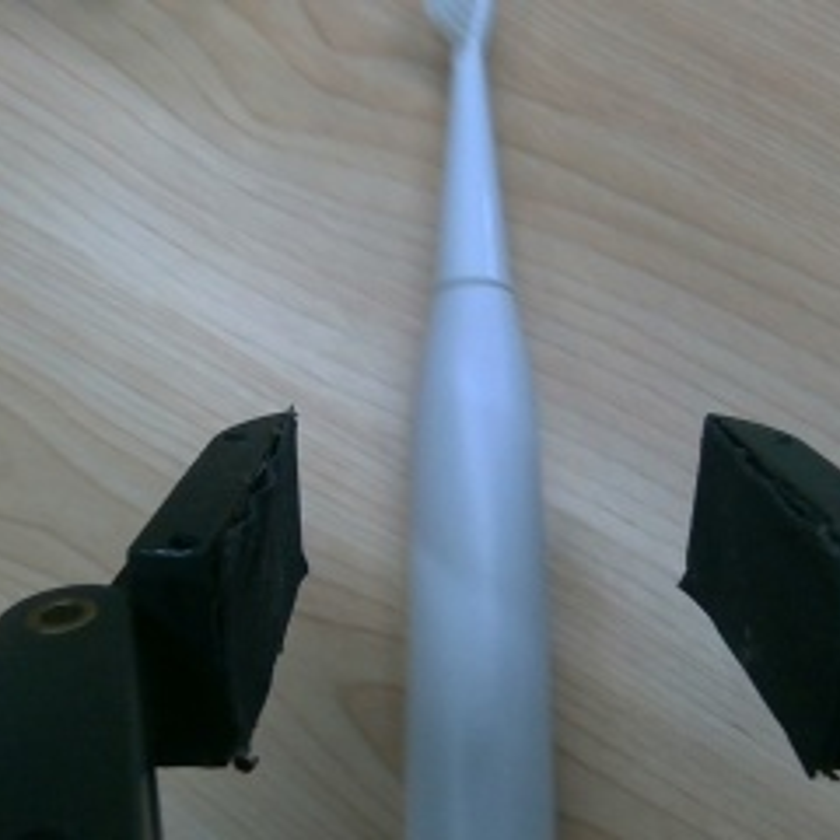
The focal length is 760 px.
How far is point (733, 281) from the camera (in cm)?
16.4
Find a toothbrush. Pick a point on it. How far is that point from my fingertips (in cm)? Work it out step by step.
Where the fingertips would meet: at (492, 463), depth ≈ 11.2 cm
Toothbrush: at (474, 509), depth ≈ 13.5 cm
Forward = object depth − fingertip depth = 13.5 − 11.2 = 2.3 cm
Right of the fingertips ≈ -0.1 cm
Down from the fingertips ≈ 0.9 cm
Distance = √(forward² + right² + down²) = √(2.3² + (-0.1)² + 0.9²) = 2.5 cm
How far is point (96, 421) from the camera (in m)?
0.155
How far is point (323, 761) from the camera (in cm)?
14.1
